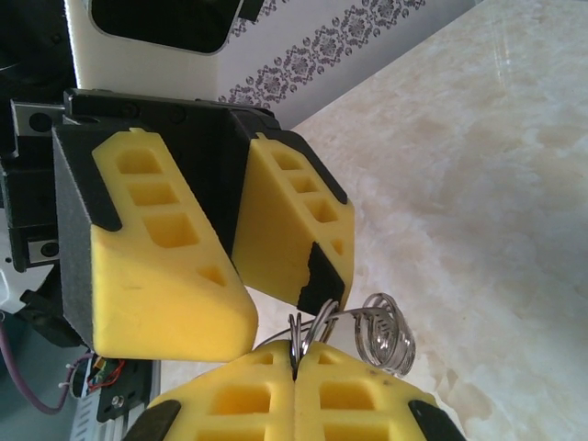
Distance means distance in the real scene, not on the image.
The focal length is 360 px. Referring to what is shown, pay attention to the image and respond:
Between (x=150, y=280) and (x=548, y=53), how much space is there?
0.557 meters

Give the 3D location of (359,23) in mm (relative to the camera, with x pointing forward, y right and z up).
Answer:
(634, 116, 355)

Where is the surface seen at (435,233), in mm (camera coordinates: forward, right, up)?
(359, 141, -9)

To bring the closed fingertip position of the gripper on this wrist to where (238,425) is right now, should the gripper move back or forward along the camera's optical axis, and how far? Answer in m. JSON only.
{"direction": "back", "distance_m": 0.035}

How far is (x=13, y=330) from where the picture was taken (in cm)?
61.9

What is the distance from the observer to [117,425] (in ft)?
1.304

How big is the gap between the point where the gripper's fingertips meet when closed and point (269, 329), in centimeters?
30.2

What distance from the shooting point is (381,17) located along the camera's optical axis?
0.637 metres

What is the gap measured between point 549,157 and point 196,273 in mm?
392

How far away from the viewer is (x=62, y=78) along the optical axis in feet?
0.540

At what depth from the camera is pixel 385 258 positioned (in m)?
0.370

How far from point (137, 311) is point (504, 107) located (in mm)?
474

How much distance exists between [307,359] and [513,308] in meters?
0.263

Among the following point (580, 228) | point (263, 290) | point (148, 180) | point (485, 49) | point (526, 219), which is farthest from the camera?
point (485, 49)

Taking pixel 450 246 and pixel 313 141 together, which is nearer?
pixel 450 246

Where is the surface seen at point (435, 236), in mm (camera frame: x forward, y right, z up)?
(357, 139, -12)

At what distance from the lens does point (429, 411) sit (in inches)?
2.37

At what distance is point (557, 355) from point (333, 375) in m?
0.252

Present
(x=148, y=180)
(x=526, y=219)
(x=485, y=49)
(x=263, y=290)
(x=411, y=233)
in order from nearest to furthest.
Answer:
(x=148, y=180)
(x=263, y=290)
(x=526, y=219)
(x=411, y=233)
(x=485, y=49)

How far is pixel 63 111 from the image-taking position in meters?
0.116

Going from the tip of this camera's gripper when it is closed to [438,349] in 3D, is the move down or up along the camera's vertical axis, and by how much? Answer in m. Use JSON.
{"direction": "down", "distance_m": 0.064}

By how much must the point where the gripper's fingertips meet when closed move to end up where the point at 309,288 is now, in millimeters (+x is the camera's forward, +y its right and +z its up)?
(13, 4, 17)

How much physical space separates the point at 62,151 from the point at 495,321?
0.992 feet

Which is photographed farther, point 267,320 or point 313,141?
point 313,141

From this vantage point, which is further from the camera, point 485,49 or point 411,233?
point 485,49

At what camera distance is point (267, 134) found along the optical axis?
0.428 ft

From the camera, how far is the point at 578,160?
1.092ft
